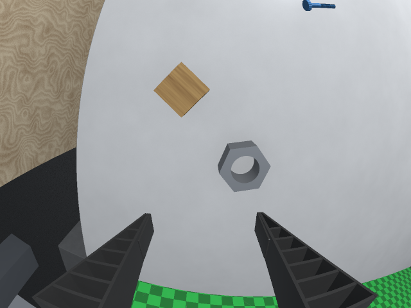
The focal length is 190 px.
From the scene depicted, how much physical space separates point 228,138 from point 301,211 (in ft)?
0.399

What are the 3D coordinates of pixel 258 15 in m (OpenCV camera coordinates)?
(0.047, -0.124, 0.137)

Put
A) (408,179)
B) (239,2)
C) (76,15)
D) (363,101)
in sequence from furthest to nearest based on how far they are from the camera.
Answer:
(76,15), (408,179), (363,101), (239,2)

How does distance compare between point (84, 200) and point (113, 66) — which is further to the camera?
point (84, 200)

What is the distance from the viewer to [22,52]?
259mm

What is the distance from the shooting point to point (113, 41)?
5.63 inches

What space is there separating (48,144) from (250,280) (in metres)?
0.644

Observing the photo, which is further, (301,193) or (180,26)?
(301,193)

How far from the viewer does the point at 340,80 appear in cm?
15.2

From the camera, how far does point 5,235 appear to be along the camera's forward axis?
1.231m

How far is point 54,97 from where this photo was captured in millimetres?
442

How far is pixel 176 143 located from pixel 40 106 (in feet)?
1.662

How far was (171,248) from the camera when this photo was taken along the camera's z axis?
0.208m

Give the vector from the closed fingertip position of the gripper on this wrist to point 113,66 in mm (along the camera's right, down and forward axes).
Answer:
(-83, -127, 28)

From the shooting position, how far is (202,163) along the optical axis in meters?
0.177

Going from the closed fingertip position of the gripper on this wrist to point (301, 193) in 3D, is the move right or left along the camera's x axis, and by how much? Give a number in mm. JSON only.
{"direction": "right", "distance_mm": 104}

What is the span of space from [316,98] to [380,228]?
265 millimetres

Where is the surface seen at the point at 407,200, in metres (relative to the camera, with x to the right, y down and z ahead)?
(0.357, 0.081, 0.198)

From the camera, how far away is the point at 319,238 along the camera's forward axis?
20.8 cm

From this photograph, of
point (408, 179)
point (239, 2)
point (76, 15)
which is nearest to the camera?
point (239, 2)

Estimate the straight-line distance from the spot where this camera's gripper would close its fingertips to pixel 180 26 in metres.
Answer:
0.159

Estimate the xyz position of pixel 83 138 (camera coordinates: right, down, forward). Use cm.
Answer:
(-12.5, -1.5, 17.0)

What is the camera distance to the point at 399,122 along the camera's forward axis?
16.1cm

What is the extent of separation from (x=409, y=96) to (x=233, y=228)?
0.304 m

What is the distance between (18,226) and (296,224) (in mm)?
2276
